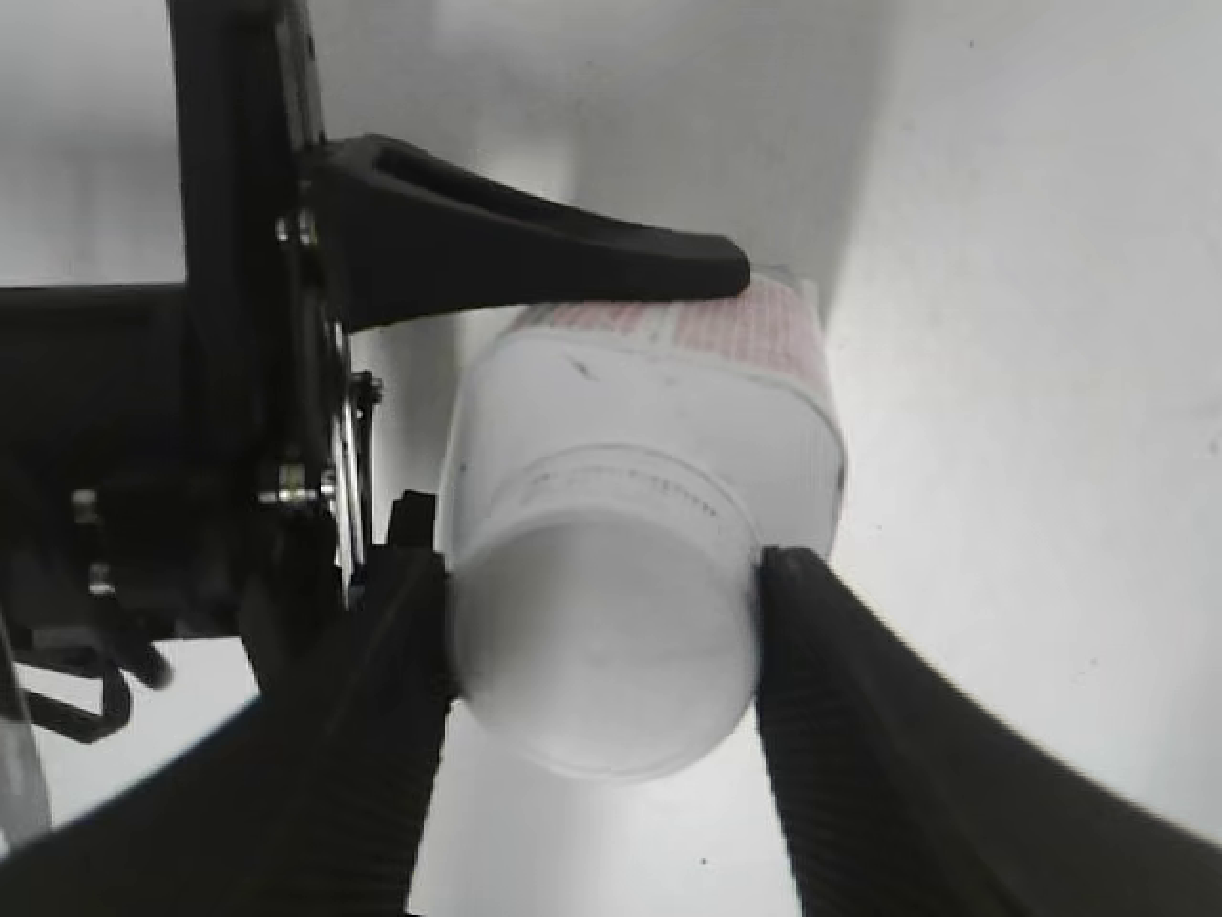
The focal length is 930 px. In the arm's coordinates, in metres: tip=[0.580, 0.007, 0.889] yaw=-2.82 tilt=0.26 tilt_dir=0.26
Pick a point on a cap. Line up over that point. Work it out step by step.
Cap: at (600, 660)
Spot straight below the gripper: (606, 620)
Gap right in the picture ≈ 0.003 m
Gap up in the picture ≈ 0.004 m
Picture right, in the arm's axes = (cos(yaw), sin(yaw)) = (cos(-2.82), sin(-2.82)) = (-0.949, -0.316)
Picture up, in the arm's axes = (-sin(yaw), cos(yaw)) = (0.316, -0.949)
Move = gap right × picture right + gap up × picture up = 0.003 × (-0.949, -0.316) + 0.004 × (0.316, -0.949) = (-0.002, -0.005) m
Goal = tip + move = (0.580, 0.007) + (-0.002, -0.005) = (0.578, 0.002) m
Distance to move = √((-0.002)² + (-0.005)²) = 0.005 m
Lined up already (within 0.02 m)? 0.005 < 0.02, so yes
